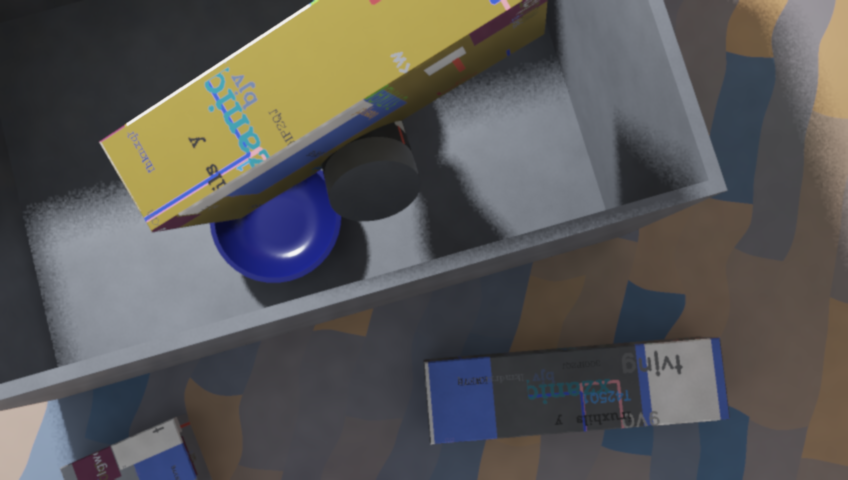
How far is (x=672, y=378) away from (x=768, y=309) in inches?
3.73

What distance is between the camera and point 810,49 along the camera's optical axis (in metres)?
0.505

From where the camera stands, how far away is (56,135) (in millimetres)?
495

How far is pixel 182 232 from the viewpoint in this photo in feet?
1.600

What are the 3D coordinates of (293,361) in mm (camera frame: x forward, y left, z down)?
(481, 84, 78)

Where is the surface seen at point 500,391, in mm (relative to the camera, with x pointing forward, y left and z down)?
(442, -45, 90)

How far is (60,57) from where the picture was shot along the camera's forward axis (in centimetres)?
50.1

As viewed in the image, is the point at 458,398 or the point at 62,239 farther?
the point at 62,239

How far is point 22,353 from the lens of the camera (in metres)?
0.441

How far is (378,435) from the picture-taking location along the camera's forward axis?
476mm

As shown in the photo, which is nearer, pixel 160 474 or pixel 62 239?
pixel 160 474

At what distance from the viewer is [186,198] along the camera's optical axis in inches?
11.49

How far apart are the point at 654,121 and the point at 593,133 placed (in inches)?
4.14

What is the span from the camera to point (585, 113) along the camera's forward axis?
47.3cm

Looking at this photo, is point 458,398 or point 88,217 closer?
point 458,398

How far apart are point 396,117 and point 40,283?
283 millimetres

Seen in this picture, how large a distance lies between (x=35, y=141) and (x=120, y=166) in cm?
24.5
